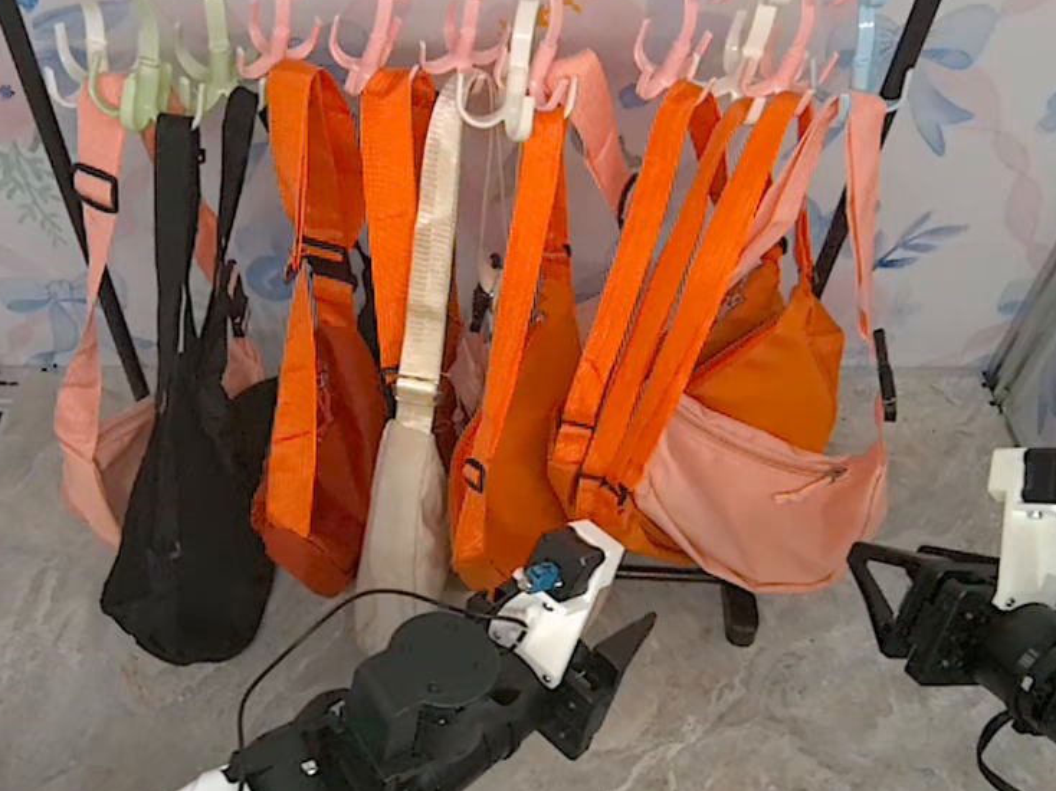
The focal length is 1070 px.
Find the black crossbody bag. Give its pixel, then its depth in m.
(187, 548), 0.843 m
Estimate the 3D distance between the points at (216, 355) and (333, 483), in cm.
19.1
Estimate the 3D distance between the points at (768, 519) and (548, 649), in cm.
42.1
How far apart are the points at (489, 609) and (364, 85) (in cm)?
38.0
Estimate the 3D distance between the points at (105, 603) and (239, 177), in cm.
36.9
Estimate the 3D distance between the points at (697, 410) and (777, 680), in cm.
26.4
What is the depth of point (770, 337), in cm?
88.8
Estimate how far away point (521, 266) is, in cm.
76.3
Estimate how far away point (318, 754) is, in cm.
58.1
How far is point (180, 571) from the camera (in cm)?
84.6
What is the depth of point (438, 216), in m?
0.787
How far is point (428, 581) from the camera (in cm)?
87.6
